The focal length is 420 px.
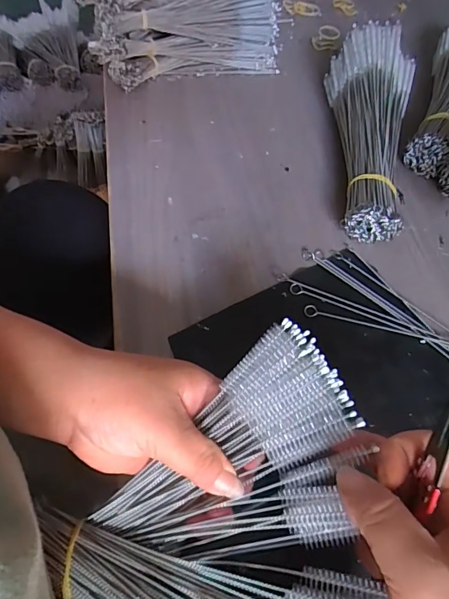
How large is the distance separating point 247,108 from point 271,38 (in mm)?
103

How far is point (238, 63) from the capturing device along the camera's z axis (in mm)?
537

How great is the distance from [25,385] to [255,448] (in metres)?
0.133

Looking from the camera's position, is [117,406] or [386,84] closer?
[117,406]

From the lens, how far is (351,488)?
0.645 feet

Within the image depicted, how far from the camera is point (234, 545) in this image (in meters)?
0.233

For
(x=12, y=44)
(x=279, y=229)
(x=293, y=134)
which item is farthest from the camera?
(x=12, y=44)

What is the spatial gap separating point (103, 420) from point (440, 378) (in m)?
0.264

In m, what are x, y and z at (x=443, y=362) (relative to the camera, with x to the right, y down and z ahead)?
(0.178, 0.051, 0.341)

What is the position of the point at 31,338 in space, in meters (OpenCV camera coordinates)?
(-0.112, 0.023, 0.245)

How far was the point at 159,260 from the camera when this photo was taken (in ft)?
1.268

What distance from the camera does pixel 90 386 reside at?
226 millimetres

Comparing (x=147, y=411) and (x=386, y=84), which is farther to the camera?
(x=386, y=84)

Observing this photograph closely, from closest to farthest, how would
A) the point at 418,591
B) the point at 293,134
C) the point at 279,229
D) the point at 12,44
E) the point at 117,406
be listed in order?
the point at 418,591 → the point at 117,406 → the point at 279,229 → the point at 293,134 → the point at 12,44

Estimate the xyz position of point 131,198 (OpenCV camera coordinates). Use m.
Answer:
(-0.095, -0.103, 0.428)

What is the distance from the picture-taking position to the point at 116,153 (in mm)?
457

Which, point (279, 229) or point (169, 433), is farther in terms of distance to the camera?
point (279, 229)

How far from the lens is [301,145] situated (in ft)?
1.559

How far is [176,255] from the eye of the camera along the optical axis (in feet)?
1.284

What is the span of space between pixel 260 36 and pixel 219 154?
189 mm

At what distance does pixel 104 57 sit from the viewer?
49.9cm

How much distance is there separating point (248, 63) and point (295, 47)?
0.302 ft

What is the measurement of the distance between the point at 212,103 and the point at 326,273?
26.9cm
